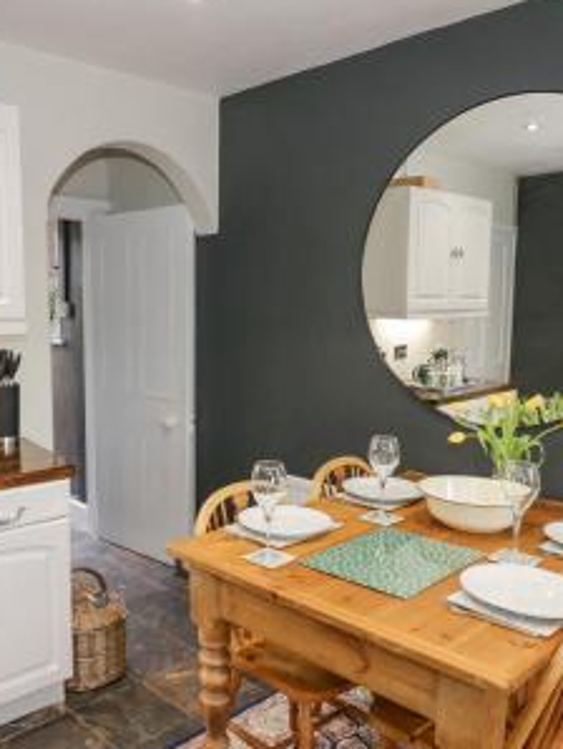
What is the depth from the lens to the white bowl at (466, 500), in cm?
207.1
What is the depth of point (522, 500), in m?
1.854
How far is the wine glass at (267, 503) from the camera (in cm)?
186.6
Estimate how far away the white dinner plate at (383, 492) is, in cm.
241.2
